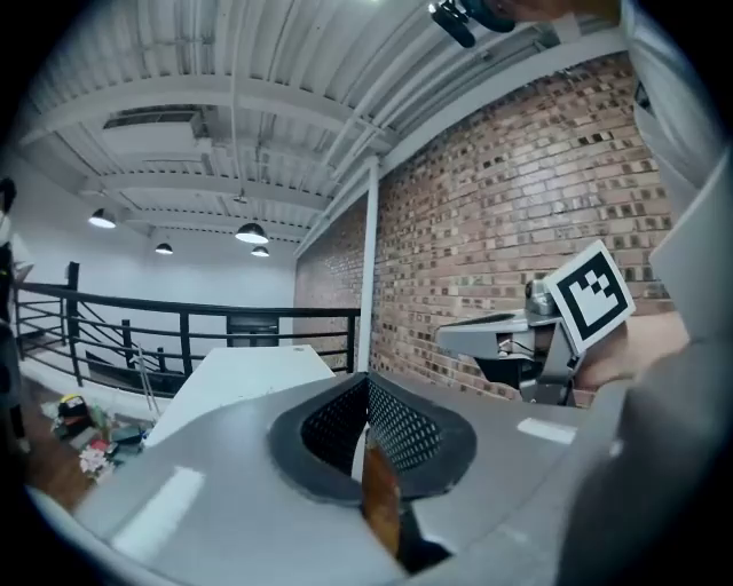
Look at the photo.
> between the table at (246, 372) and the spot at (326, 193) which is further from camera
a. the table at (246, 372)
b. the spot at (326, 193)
b.
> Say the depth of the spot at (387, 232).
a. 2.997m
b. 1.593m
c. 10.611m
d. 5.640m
b.
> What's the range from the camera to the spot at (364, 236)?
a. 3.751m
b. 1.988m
b.
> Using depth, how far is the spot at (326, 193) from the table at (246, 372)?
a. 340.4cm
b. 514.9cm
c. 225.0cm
a.
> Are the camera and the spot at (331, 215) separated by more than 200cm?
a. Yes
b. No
a.
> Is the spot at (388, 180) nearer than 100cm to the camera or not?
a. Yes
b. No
b.
